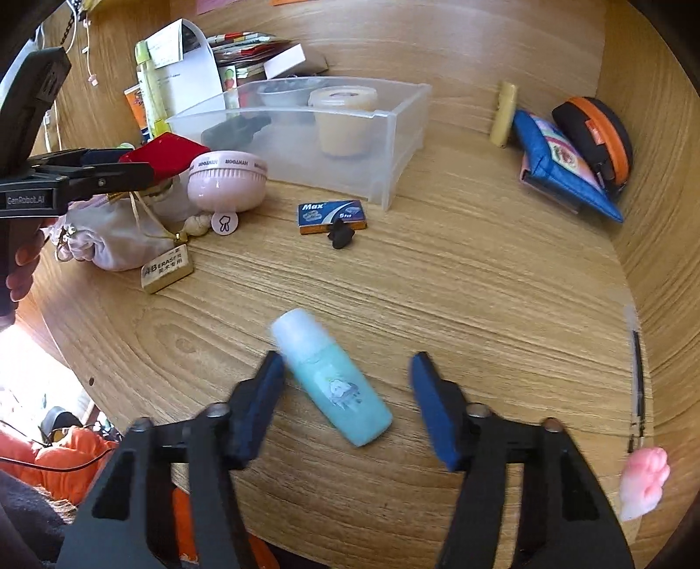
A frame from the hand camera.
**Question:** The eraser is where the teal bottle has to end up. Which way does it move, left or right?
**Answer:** left

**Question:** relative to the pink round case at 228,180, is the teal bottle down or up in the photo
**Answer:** down

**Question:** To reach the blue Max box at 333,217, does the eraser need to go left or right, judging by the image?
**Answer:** right

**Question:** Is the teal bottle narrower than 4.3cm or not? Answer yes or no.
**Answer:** yes

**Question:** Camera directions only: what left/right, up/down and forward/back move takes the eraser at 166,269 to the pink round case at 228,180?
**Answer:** right by 4.4cm, up by 5.8cm, forward by 0.0cm

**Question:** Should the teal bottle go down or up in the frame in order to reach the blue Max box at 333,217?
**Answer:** up

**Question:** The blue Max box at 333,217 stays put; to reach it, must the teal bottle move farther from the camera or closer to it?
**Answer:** farther

